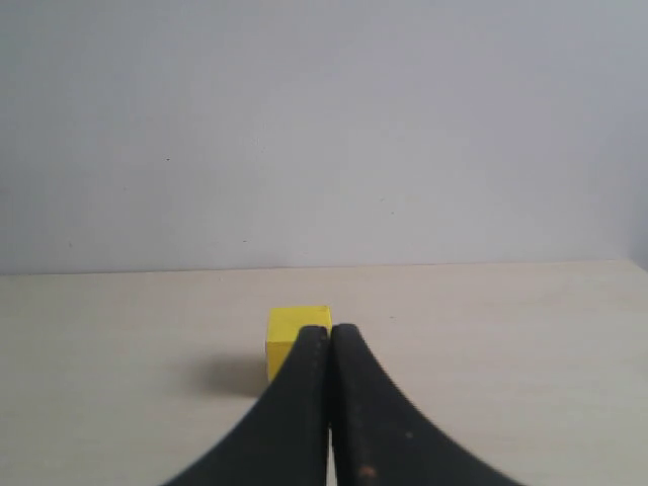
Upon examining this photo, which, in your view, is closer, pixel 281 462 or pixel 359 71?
pixel 281 462

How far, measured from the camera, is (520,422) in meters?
0.400

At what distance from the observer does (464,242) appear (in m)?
0.696

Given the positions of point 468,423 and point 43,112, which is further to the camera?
point 43,112

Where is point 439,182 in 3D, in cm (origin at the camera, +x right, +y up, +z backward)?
(15.7, 5.4, -67.0)

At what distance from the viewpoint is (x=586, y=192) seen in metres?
0.688

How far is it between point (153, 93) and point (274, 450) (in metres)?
0.622

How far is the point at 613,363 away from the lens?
0.476 metres

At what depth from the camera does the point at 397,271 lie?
2.228ft

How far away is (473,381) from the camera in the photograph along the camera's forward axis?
451 millimetres

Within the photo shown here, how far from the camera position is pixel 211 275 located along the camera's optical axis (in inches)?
26.44

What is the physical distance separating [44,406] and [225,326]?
0.183 meters

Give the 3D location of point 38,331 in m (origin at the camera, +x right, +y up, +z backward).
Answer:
(-0.304, -0.117, -0.541)

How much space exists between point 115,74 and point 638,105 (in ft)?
2.190

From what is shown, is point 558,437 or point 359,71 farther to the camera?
point 359,71

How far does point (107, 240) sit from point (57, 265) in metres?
0.079

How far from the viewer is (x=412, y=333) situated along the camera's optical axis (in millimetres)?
527

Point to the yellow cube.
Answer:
[292,326]
